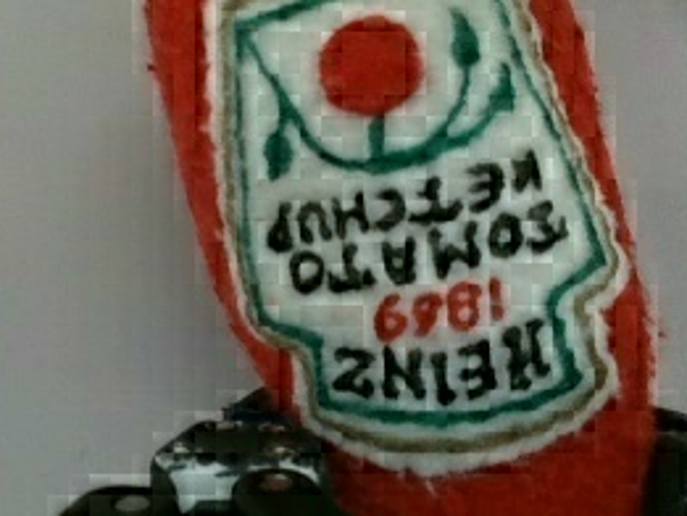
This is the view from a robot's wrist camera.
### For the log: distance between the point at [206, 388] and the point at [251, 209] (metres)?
Roughly 0.072 m.

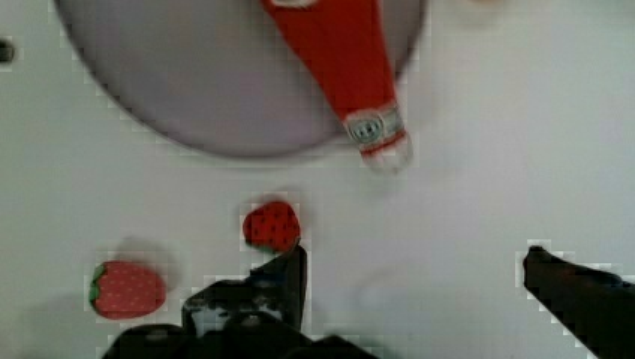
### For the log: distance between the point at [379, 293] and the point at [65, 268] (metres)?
Roughly 0.218 m.

